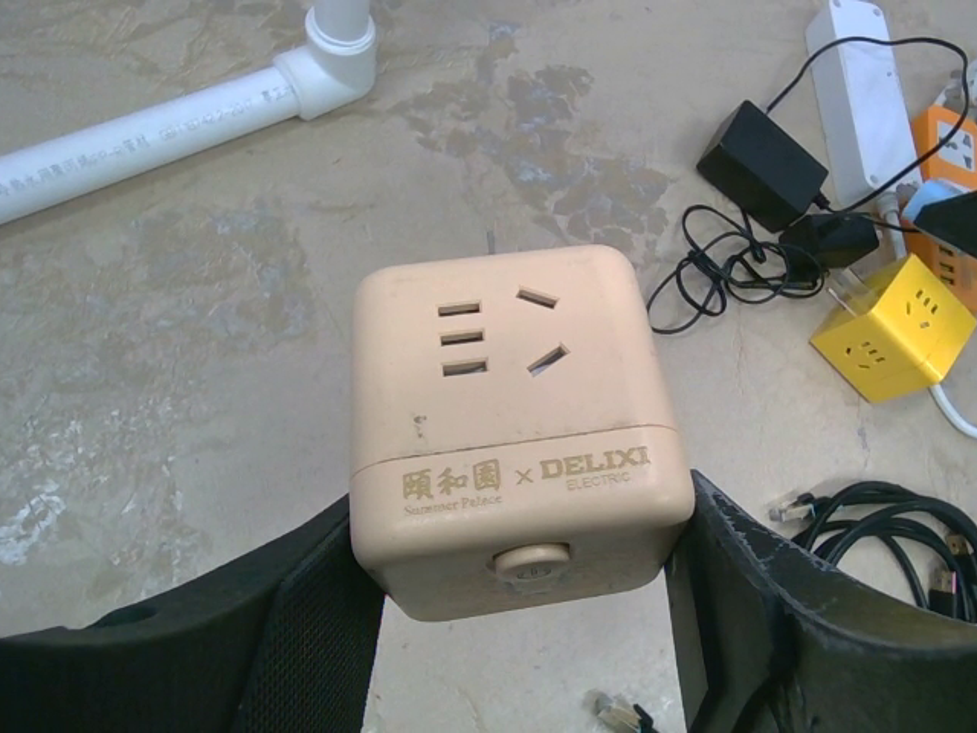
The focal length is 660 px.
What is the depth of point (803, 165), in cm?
41.6
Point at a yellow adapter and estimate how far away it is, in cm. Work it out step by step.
Position in the image: (892, 336)
Opposite edges: (843, 374), (938, 279)
Size in pixels = sqrt((938 - 843)**2 + (374 - 279)**2) = 134 px
Actual size ~ 7.7 cm
Depth = focal length * actual size / size in pixels = 660 * 7.7 / 134 = 37.9 cm
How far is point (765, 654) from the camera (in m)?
0.085
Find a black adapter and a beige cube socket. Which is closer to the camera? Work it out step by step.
Black adapter: at (757, 164), depth ~ 40.4 cm
Beige cube socket: at (524, 481), depth ~ 10.3 cm
Comparison: 10.3 < 40.4
Closer to the camera: beige cube socket
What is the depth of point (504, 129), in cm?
39.5
